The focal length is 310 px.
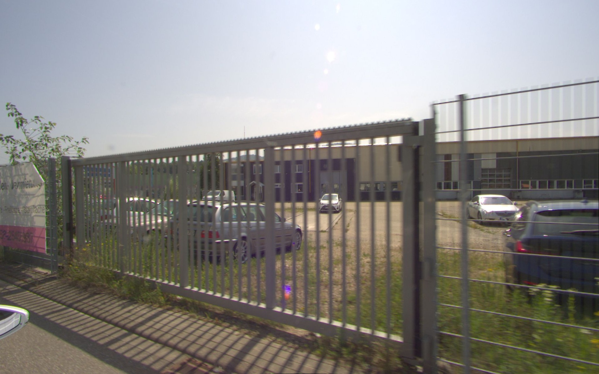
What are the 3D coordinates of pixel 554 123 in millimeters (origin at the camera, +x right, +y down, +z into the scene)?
(1520, -397, 1831)

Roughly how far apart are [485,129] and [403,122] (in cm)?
72

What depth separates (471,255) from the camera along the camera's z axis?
821cm

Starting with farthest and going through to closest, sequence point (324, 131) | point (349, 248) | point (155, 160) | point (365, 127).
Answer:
1. point (349, 248)
2. point (155, 160)
3. point (324, 131)
4. point (365, 127)

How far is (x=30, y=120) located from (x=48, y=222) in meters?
2.30

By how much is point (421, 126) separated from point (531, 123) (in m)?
0.79

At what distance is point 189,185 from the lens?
4246mm

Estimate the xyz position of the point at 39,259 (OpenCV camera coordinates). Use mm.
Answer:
(-5570, 1376, 6559)

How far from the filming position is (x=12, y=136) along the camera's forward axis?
6.37 m

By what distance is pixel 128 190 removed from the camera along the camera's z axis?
4.92 metres

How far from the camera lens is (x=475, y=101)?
207 cm

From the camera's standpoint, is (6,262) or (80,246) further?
(6,262)

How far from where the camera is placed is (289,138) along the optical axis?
10.6 feet

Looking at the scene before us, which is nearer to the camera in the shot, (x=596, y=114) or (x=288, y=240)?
(x=596, y=114)

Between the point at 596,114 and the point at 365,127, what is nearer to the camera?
the point at 596,114

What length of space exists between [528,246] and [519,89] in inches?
108

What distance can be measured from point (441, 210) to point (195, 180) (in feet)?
9.87

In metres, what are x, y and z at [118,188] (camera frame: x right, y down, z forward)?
(-3.00, -0.07, 5.07)

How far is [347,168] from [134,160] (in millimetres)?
3567

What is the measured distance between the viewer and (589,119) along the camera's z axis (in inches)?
68.3

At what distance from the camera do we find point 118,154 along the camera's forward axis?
4956mm

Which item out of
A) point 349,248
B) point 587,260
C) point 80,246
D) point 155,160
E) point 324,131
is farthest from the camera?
point 349,248

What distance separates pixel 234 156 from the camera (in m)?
3.74
